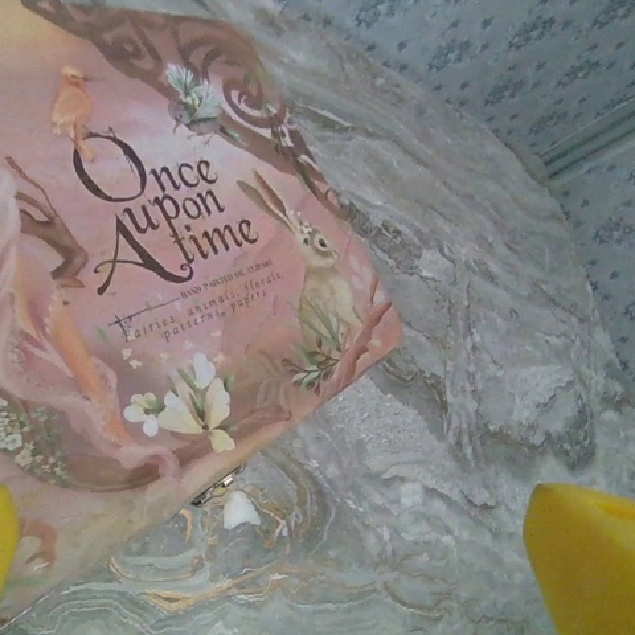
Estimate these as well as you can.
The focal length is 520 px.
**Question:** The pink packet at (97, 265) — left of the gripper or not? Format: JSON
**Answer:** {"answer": true}

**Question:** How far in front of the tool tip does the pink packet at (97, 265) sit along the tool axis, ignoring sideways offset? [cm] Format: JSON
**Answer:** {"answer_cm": 8.4}

